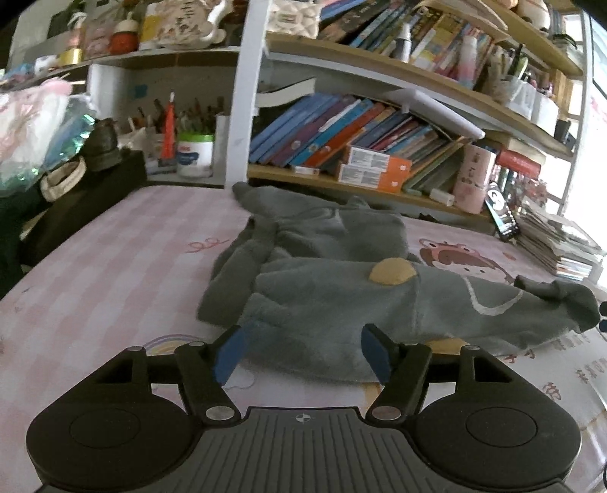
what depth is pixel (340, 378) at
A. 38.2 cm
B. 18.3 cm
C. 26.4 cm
B.
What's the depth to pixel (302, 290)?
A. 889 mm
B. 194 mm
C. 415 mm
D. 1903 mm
B.
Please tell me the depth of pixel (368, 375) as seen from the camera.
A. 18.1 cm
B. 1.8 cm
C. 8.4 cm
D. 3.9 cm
A.
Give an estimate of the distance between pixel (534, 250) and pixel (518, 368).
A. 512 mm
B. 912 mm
A.
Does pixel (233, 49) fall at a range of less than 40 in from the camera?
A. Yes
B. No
A.
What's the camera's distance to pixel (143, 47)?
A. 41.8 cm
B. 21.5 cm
A.
